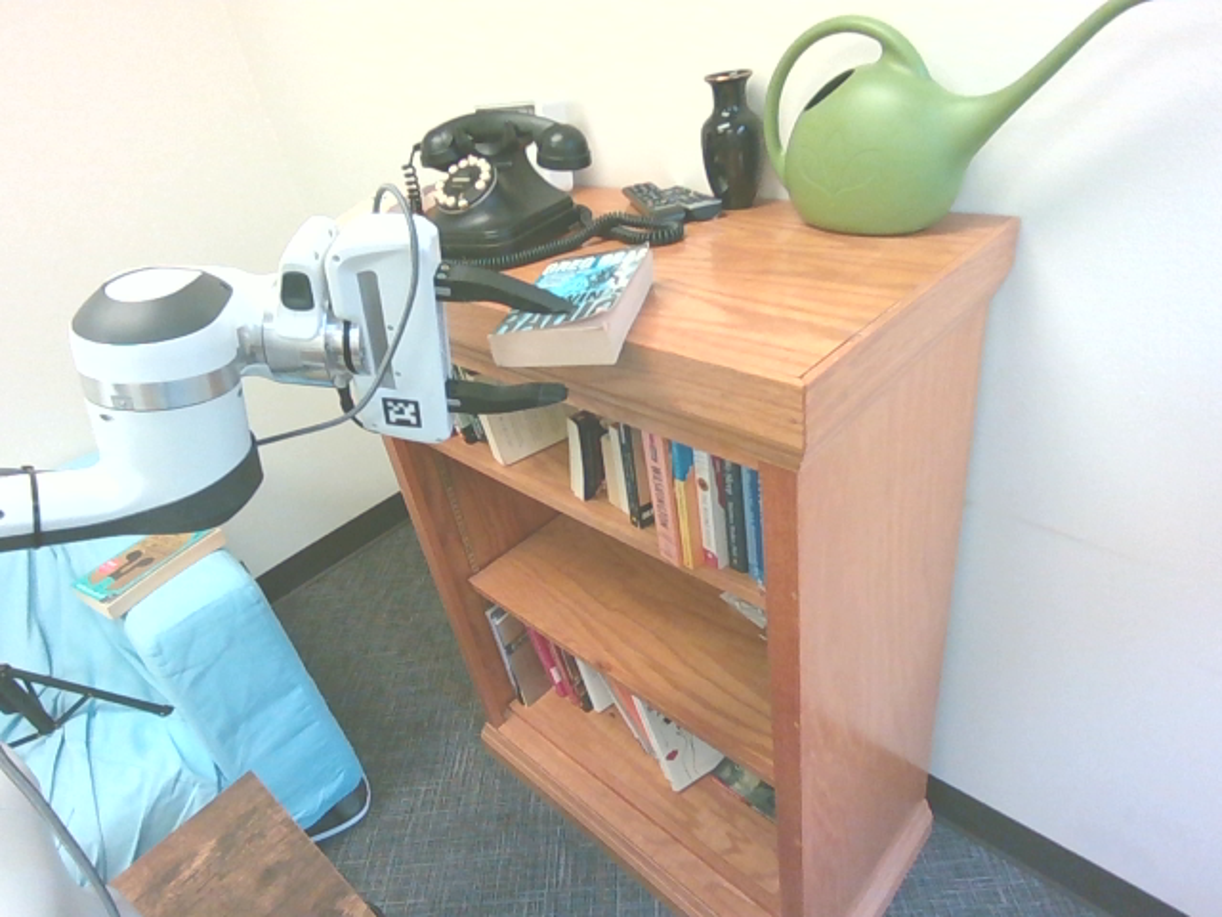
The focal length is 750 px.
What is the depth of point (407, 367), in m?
0.601
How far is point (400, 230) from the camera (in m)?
0.526
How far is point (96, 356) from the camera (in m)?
0.472
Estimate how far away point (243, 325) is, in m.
0.549
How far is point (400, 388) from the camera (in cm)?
61.7
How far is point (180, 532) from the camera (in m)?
0.535
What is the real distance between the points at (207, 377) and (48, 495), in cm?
12.7
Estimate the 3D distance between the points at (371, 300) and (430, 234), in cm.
6.9
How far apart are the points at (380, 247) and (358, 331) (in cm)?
8.0
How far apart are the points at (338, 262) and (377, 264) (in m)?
0.026
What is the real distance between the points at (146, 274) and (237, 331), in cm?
6.5
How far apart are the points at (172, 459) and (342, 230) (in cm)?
19.5
